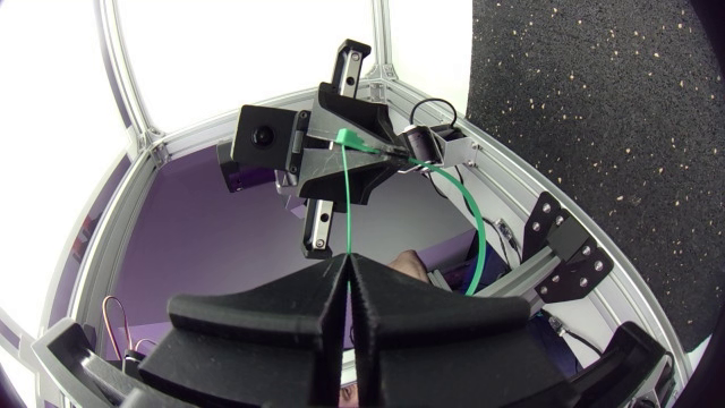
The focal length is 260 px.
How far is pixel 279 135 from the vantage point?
19.7cm

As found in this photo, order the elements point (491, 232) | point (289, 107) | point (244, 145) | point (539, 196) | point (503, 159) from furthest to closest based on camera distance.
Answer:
1. point (289, 107)
2. point (491, 232)
3. point (503, 159)
4. point (539, 196)
5. point (244, 145)

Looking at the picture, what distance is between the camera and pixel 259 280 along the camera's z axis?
137.5cm

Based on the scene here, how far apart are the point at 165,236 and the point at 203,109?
4.756ft

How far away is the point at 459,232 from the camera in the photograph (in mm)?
1499

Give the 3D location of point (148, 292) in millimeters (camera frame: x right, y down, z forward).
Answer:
(-1327, 666, 1197)

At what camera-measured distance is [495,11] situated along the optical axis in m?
0.279

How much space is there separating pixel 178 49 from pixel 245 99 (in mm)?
258

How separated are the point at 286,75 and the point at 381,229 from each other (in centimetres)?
110.9

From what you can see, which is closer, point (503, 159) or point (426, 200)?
point (503, 159)

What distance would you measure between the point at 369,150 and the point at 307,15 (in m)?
0.627

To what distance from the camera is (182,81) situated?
554 mm

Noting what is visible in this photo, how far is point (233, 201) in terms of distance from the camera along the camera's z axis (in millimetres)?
1804

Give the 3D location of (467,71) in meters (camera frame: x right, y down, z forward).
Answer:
(0.220, -0.227, 0.418)

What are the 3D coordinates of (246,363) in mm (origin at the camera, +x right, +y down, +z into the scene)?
(-19, 31, 36)

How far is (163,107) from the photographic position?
1.863ft

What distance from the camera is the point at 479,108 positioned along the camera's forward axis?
1.350 ft

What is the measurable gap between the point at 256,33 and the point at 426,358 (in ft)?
2.429

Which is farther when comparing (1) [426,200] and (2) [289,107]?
(1) [426,200]

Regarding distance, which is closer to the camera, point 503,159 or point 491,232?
point 503,159

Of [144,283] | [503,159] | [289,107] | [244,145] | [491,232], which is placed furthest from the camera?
[144,283]

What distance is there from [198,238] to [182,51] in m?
1.394

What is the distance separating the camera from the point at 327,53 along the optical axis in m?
0.660
